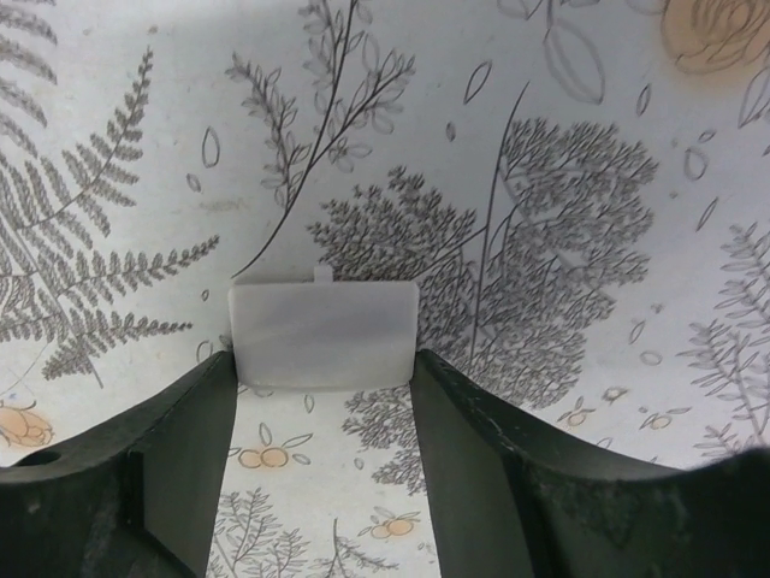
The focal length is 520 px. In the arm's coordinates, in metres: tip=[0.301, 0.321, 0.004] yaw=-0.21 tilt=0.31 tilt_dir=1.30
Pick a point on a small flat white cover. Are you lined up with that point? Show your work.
Small flat white cover: pixel (323, 332)
Spot straight below the gripper: (322, 358)
Offset right in the picture ≈ 0.001 m
Offset up in the picture ≈ 0.011 m
Picture right, in the arm's axes = (cos(yaw), sin(yaw)) = (cos(-0.21), sin(-0.21)) = (0.978, -0.208)
Picture up, in the arm's axes = (-sin(yaw), cos(yaw)) = (0.208, 0.978)
Move = offset right × picture right + offset up × picture up = 0.001 × (0.978, -0.208) + 0.011 × (0.208, 0.978) = (0.003, 0.011) m
Goal = tip + move = (0.301, 0.321) + (0.003, 0.011) = (0.304, 0.332) m
Length of the move = √(0.003² + 0.011²) = 0.011 m
Lined up (within 0.02 m)? 0.011 < 0.02, so yes
